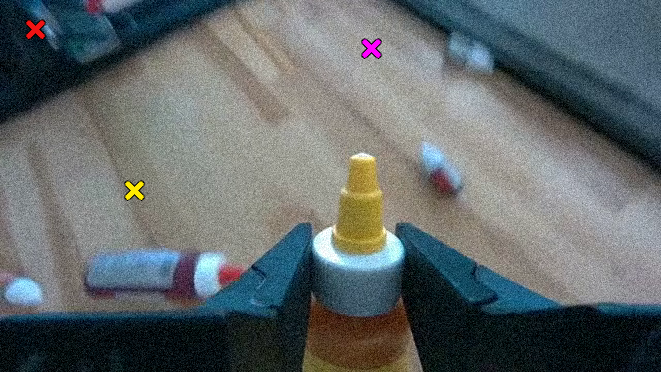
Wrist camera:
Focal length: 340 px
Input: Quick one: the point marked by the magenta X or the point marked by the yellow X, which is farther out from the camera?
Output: The point marked by the magenta X
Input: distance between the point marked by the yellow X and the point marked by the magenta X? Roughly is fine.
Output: 279 mm
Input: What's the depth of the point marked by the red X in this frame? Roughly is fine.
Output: 338 mm
